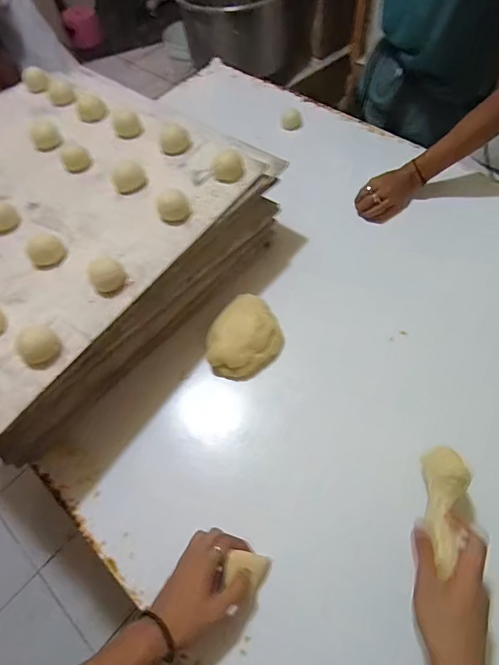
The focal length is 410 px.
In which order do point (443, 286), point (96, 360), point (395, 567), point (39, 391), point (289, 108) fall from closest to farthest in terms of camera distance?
point (39, 391) < point (96, 360) < point (395, 567) < point (443, 286) < point (289, 108)

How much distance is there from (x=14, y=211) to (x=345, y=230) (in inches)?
23.23

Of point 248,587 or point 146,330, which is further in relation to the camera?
point 146,330

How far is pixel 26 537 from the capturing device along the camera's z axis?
584 millimetres

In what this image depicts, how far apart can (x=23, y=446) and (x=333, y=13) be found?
242.9cm

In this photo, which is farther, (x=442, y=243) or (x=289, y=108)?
(x=289, y=108)

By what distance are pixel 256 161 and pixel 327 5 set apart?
6.353ft

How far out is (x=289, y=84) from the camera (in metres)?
2.235

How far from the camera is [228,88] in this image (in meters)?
1.092

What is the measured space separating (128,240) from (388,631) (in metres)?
0.745

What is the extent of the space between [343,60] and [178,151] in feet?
6.625

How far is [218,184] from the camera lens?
2.140ft

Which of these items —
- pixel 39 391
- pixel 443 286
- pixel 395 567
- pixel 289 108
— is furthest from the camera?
pixel 289 108

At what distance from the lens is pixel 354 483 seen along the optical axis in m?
0.770

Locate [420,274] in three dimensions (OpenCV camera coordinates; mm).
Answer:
(330, -111, 783)

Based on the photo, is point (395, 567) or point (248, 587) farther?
point (395, 567)

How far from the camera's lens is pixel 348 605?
69.1cm

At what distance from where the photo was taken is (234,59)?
2.037 meters

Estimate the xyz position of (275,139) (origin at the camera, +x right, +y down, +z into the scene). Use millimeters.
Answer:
(61, -459, 962)

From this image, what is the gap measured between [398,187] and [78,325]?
0.653 metres

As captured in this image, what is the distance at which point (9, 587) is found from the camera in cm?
56.3

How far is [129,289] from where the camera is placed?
559mm

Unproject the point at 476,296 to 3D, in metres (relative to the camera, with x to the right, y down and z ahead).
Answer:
(0.411, -0.065, 0.733)
